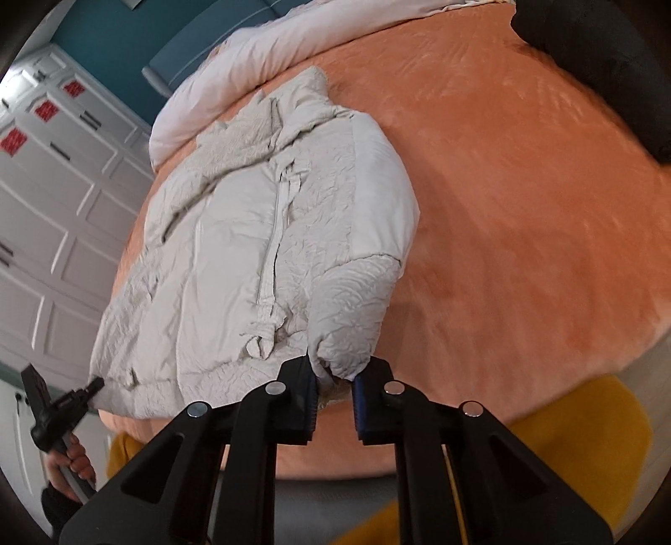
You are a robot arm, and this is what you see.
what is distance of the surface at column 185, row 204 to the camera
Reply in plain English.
It's 14.4 inches away.
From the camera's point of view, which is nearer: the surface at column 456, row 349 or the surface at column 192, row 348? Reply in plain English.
The surface at column 456, row 349 is closer to the camera.
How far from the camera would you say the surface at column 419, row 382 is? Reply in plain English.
5.8 inches, roughly.
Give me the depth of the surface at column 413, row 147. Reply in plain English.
Estimated at 9.5 inches.
